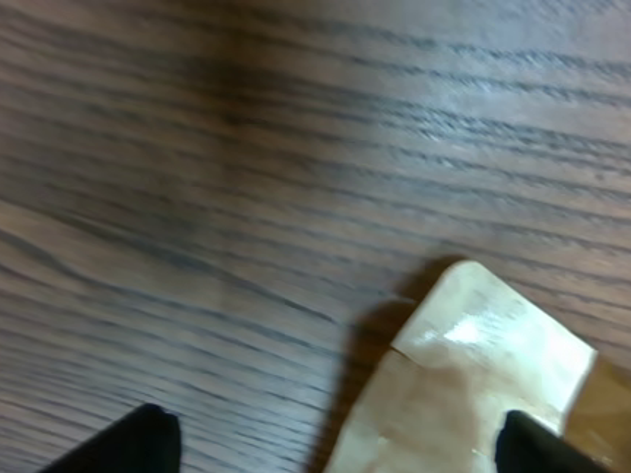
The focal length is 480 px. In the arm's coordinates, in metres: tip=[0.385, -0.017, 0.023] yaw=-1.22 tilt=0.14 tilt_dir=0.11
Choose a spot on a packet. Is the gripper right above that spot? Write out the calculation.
Packet: at (485, 359)
Where the gripper would land: (326, 355)
Gap right in the image ≈ 0.037 m
Gap up in the image ≈ 0.007 m
Image right, in the arm's axes = (cos(yaw), sin(yaw)) = (cos(-1.22), sin(-1.22)) = (0.344, -0.939)
Image up, in the arm's axes = (-sin(yaw), cos(yaw)) = (0.939, 0.344)
Move = gap right * image right + gap up * image up = 0.037 * (0.344, -0.939) + 0.007 * (0.939, 0.344) = (0.019, -0.032) m
Target = tip + move = (0.385, -0.017) + (0.019, -0.032) = (0.404, -0.049) m
Length of the move = sqrt(0.019^2 + (-0.032)^2) = 0.037 m
Lined up (within 0.02 m)? 0.037 >= 0.02, so no
